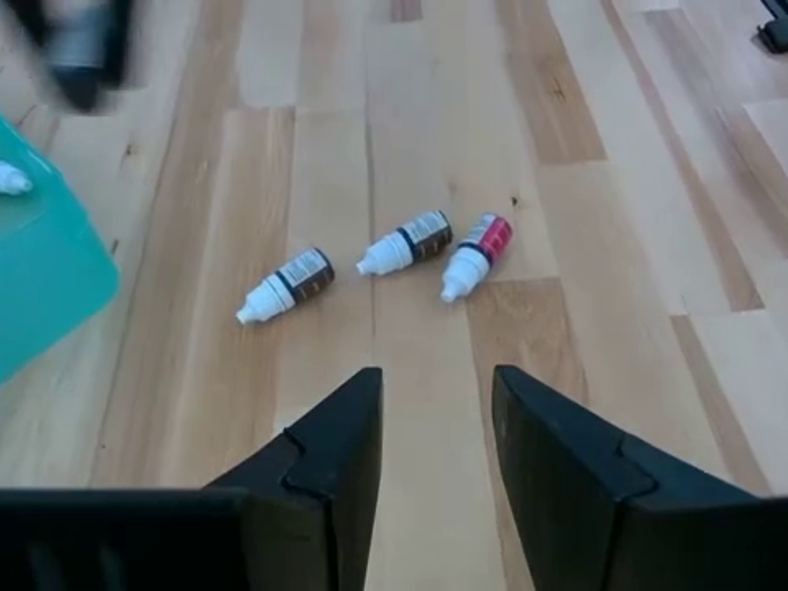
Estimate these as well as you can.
the fingertips are the origin. camera axes are x right, y up, z backward. where is the dark label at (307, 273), in m?
(-0.049, 0.032, -0.135)
Give the coordinates of the pink-labelled bottle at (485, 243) relative to where the fingertips meet when the gripper is closed, in m, camera axes x right, y up, z backward.
(0.032, 0.045, -0.136)
